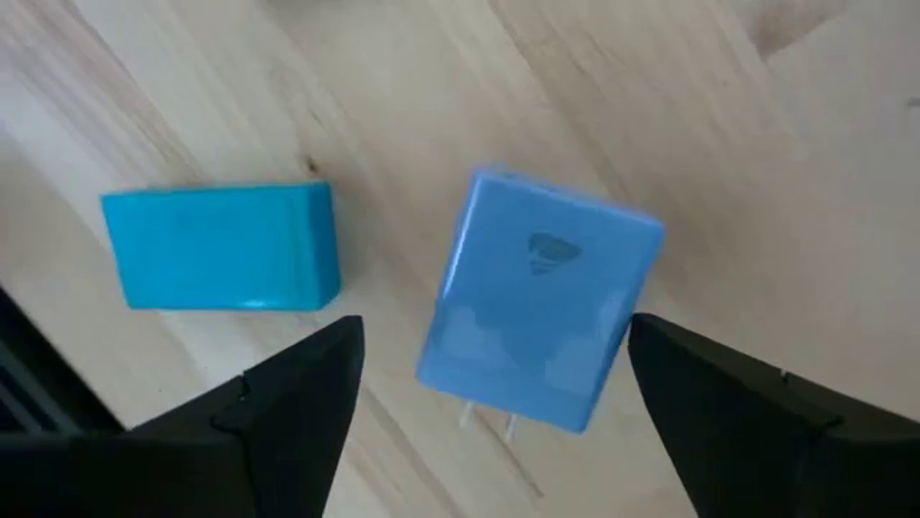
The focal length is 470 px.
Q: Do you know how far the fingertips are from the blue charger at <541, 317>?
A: 0.011 m.
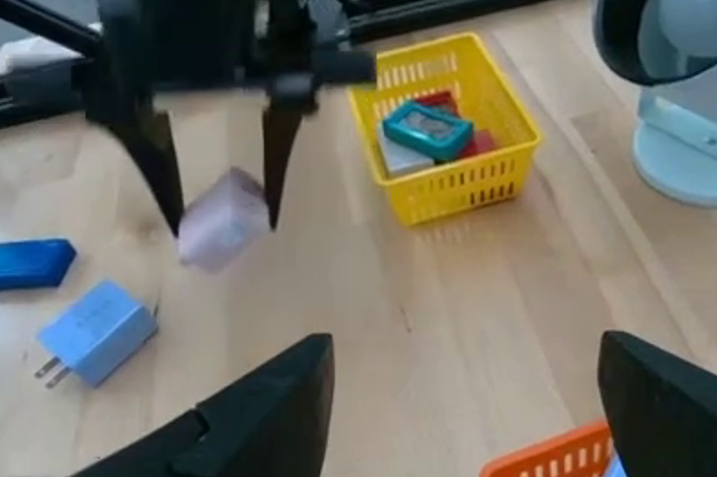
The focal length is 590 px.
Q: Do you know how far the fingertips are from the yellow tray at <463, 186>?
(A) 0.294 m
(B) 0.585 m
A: A
